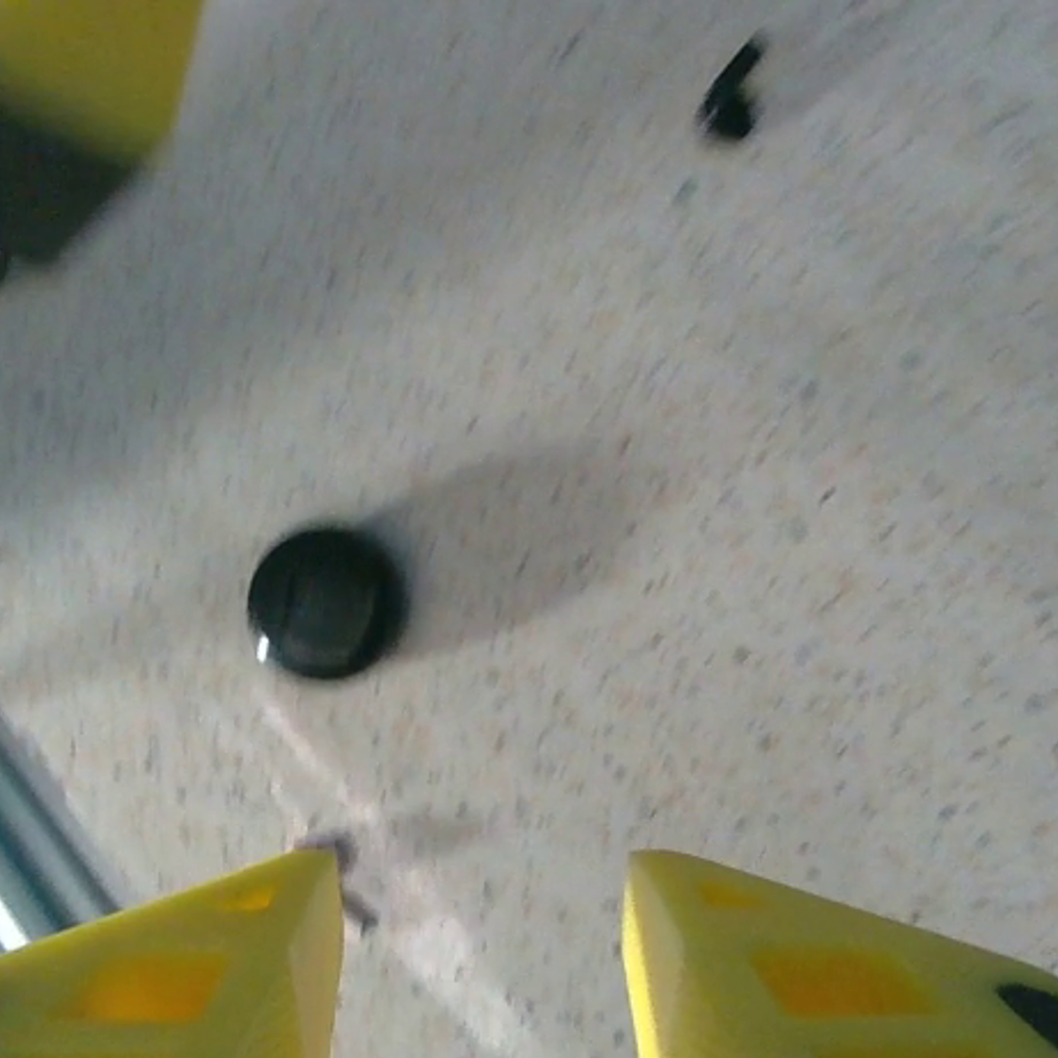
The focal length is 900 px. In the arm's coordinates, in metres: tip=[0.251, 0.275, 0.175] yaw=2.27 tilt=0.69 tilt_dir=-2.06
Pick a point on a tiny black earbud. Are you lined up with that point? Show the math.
Tiny black earbud: pixel (730, 92)
Spot straight below the gripper: (653, 780)
Offset right in the image ≈ 0.032 m
Offset up in the image ≈ 0.194 m
Image right, in the arm's axes = (cos(yaw), sin(yaw)) = (cos(2.27), sin(2.27)) = (-0.644, 0.765)
Image up, in the arm's axes = (-sin(yaw), cos(yaw)) = (-0.765, -0.644)
Move = offset right × image right + offset up × image up = 0.032 × (-0.644, 0.765) + 0.194 × (-0.765, -0.644) = (-0.169, -0.100) m
Goal = tip + move = (0.251, 0.275) + (-0.169, -0.100) = (0.082, 0.175) m
Distance to move = √((-0.169)² + (-0.100)²) = 0.196 m
Lined up (within 0.02 m)? 0.196 ≥ 0.02, so no
